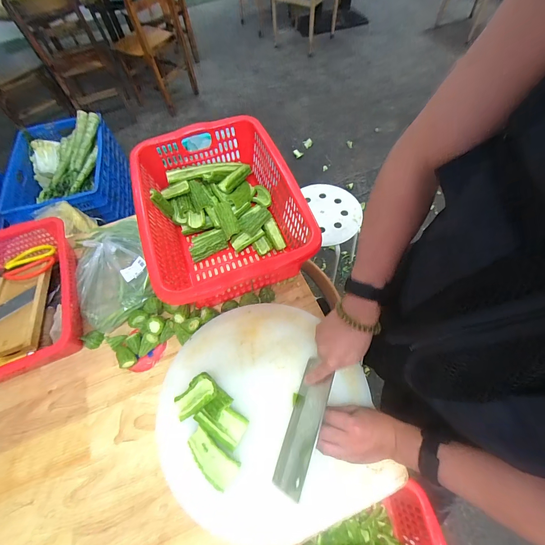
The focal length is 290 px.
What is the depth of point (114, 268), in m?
0.63
